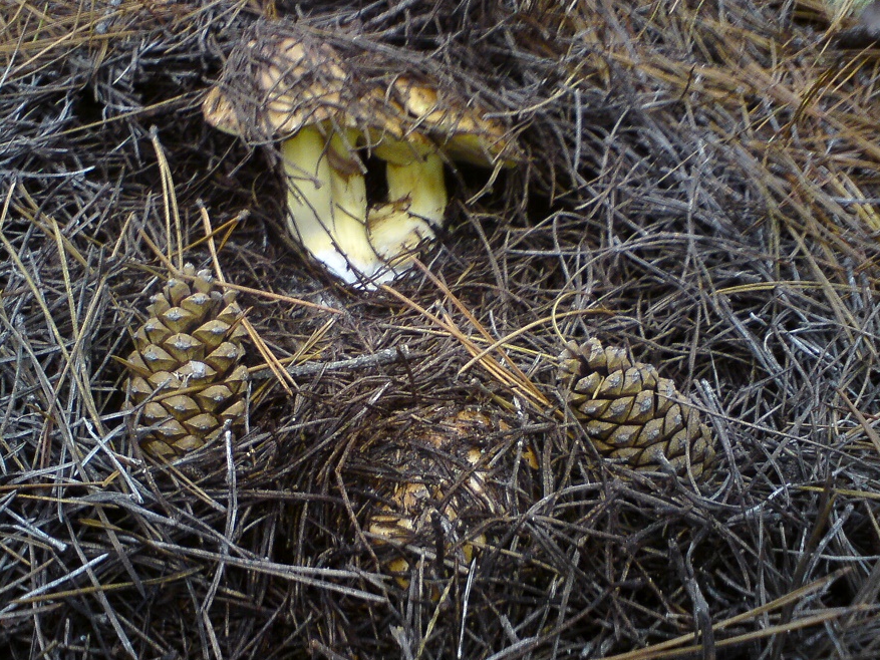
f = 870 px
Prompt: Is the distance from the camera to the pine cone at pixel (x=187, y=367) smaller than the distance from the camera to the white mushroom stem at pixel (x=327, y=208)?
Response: yes

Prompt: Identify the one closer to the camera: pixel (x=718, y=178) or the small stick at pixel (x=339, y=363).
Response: the small stick at pixel (x=339, y=363)

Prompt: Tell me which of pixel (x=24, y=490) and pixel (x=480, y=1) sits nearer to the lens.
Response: pixel (x=24, y=490)

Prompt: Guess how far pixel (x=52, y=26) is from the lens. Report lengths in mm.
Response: 466mm

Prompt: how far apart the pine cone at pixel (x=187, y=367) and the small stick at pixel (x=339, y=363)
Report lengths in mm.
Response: 62mm

